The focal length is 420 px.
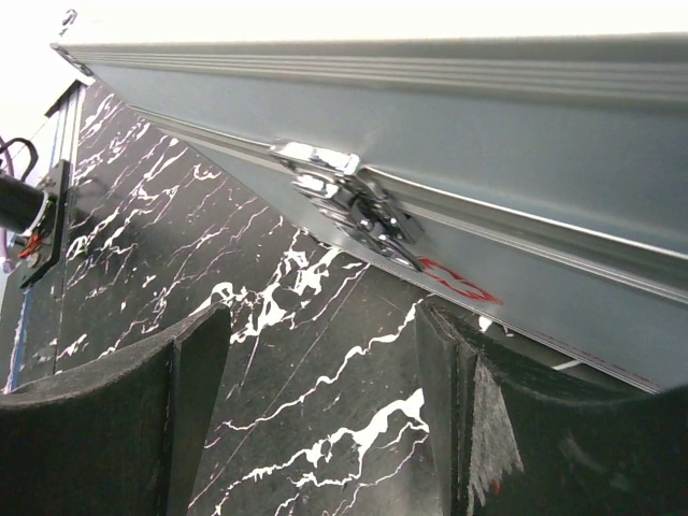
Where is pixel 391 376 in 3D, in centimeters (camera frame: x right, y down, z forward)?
(2.3, 5.5, 20.5)

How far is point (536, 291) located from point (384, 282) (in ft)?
0.414

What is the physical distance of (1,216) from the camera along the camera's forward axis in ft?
1.632

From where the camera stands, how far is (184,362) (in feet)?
0.344

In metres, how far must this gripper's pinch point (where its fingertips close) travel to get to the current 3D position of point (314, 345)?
0.093

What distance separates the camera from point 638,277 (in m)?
0.069

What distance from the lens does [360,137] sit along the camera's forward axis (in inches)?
3.11

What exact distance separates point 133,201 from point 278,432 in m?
0.312

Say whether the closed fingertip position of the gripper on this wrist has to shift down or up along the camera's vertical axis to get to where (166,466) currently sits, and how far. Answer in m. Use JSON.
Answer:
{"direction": "down", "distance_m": 0.029}

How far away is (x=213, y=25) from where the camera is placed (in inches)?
3.06

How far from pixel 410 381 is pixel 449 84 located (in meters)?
0.168

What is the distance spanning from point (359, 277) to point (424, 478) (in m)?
0.106

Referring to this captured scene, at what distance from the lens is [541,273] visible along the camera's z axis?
0.300 ft

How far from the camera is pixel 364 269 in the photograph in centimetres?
23.9

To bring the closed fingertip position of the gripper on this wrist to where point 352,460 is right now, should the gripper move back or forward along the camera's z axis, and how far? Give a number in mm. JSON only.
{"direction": "forward", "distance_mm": 49}

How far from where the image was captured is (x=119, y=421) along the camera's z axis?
74 millimetres

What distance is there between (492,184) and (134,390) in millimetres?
74

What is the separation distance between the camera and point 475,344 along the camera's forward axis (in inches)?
3.93

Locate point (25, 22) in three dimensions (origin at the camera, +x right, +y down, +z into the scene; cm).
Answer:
(-48.4, -36.4, 63.6)

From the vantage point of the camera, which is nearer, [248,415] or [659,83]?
[659,83]

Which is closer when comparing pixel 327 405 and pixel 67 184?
pixel 327 405

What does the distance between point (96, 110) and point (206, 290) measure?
478 millimetres

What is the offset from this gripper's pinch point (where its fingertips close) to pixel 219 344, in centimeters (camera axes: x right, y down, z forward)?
(-3.3, 1.0, -1.2)

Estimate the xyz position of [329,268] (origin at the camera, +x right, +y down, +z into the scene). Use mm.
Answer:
(-9, 4, 253)

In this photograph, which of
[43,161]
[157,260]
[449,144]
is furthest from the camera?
[43,161]

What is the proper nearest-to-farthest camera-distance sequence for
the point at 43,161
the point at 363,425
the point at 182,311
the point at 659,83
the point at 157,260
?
the point at 659,83 → the point at 363,425 → the point at 182,311 → the point at 157,260 → the point at 43,161

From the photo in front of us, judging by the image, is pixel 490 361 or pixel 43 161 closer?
pixel 490 361
